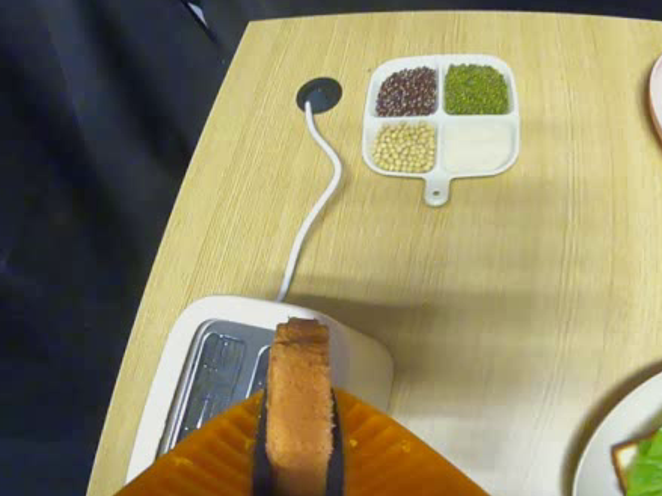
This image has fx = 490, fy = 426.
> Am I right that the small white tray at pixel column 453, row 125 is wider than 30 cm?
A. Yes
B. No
B
